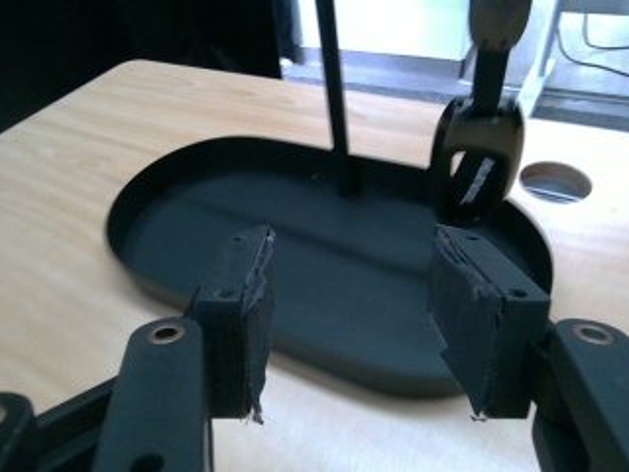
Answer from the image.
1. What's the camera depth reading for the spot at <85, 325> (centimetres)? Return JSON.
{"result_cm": 27.6}
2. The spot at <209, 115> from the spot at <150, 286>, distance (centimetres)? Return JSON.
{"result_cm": 24.7}
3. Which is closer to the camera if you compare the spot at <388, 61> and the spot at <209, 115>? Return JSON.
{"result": "spot at <209, 115>"}
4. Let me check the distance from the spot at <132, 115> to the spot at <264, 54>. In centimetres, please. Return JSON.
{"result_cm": 110.0}
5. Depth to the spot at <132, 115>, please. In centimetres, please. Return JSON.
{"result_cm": 47.1}
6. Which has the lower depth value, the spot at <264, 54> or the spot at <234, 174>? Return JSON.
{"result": "spot at <234, 174>"}
